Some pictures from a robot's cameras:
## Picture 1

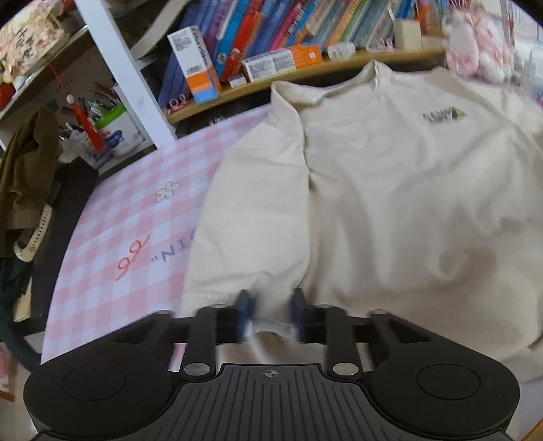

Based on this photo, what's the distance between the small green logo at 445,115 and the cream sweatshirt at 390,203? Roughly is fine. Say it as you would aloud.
Twenty centimetres
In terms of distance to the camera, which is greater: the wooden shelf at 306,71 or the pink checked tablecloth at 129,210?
The wooden shelf
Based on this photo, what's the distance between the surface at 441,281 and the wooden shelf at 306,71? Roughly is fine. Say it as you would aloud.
Forty-one centimetres
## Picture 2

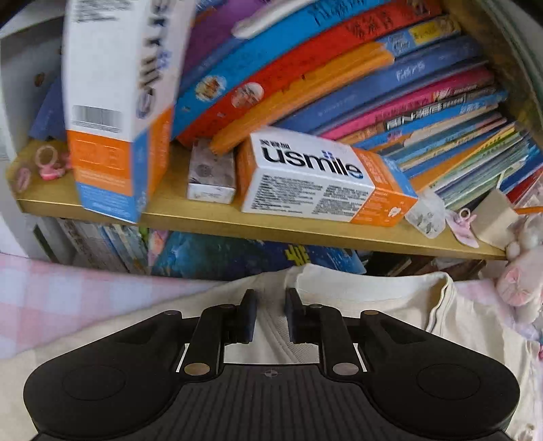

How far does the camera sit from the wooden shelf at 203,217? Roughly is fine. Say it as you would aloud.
Fifteen centimetres
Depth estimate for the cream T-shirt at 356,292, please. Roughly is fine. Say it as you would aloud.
Eighteen centimetres
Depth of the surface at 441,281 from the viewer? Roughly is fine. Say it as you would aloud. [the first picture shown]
Fourteen centimetres
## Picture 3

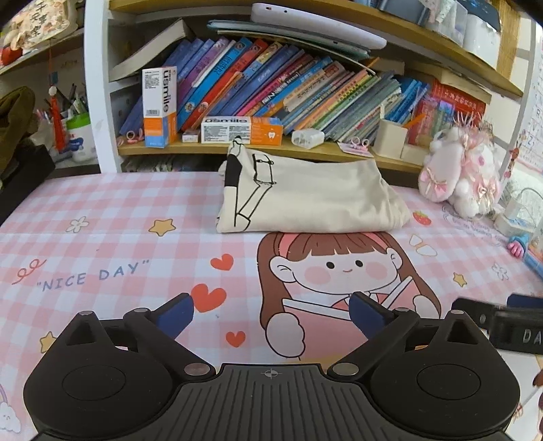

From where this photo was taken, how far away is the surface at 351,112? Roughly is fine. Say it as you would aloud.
Forty-five centimetres
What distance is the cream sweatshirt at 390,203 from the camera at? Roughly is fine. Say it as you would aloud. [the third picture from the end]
Twenty centimetres
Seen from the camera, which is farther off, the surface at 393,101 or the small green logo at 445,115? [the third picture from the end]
The surface at 393,101
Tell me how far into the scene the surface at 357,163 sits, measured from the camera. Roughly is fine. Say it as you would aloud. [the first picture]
Twenty-four centimetres
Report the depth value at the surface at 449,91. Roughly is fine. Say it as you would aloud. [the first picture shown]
Thirty centimetres
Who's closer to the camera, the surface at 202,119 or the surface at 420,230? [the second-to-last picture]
The surface at 202,119
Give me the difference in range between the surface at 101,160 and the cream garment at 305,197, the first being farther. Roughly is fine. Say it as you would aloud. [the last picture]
Eight centimetres
